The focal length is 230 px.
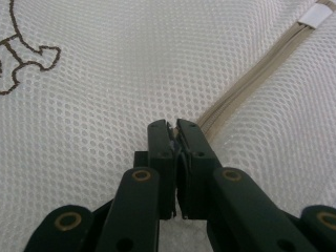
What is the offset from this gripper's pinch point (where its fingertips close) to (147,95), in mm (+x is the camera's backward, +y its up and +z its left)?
(-15, 23, 12)

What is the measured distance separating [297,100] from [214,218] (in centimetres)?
9.5

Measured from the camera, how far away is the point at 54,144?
4.31 inches

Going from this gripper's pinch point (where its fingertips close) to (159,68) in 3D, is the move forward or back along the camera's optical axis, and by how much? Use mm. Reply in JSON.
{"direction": "forward", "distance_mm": 23}

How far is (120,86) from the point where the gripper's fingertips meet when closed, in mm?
44

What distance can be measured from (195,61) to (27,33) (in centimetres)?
10.2

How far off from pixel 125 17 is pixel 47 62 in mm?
59

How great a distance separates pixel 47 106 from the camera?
0.379ft

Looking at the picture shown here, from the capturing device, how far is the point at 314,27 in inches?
6.35

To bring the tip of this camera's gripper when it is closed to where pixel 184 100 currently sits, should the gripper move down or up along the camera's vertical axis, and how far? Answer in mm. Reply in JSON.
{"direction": "up", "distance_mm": 21}

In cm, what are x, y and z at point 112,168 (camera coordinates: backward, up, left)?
(-9.4, -1.8, 2.4)

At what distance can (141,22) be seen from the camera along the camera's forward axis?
15.0cm

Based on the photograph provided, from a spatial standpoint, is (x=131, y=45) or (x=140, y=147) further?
(x=131, y=45)

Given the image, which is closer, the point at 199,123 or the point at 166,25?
the point at 199,123

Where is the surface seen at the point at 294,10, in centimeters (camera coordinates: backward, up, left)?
(-16.6, 8.1, -8.9)

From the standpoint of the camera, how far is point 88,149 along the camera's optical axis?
111mm

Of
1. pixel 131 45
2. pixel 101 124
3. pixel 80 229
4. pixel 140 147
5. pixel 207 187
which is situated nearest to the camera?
pixel 80 229

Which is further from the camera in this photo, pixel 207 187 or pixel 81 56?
pixel 81 56

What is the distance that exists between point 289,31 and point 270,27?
0.042ft

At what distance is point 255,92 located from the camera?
13.4 centimetres

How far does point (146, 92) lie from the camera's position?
0.423 ft

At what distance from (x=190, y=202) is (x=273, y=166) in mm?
61

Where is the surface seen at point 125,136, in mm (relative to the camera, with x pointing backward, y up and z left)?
(-102, -5, 19)

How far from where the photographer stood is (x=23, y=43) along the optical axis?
128 mm

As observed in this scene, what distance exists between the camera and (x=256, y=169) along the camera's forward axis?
10.5 centimetres

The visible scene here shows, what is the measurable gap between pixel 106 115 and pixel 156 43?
58 millimetres

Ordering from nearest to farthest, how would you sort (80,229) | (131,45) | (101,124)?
(80,229), (101,124), (131,45)
